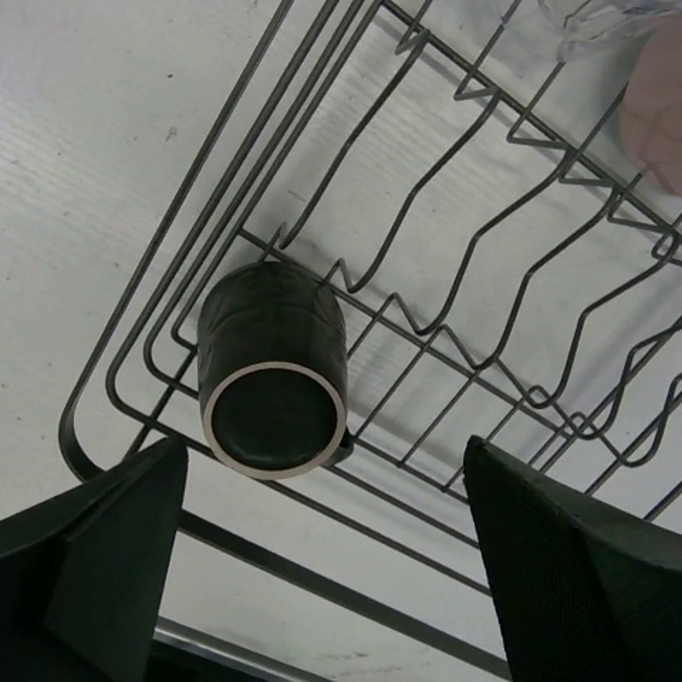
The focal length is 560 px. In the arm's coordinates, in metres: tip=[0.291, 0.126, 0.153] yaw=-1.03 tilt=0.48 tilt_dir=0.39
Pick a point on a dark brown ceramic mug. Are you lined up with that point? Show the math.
Dark brown ceramic mug: pixel (272, 327)
Going straight down, the gripper lands at: (307, 342)
Offset right in the picture ~ -0.012 m
Offset up in the picture ~ 0.003 m
Picture right, in the arm's axes = (cos(yaw), sin(yaw)) = (cos(-1.03), sin(-1.03)) = (0.515, -0.857)
Picture up, in the arm's axes = (-sin(yaw), cos(yaw)) = (0.857, 0.515)
Move = offset right * picture right + offset up * picture up = -0.012 * (0.515, -0.857) + 0.003 * (0.857, 0.515) = (-0.004, 0.012) m
Goal = tip + move = (0.291, 0.126) + (-0.004, 0.012) = (0.287, 0.138) m
Distance to move = sqrt((-0.004)**2 + 0.012**2) = 0.013 m
Lined up (within 0.02 m)? 0.013 < 0.02, so yes
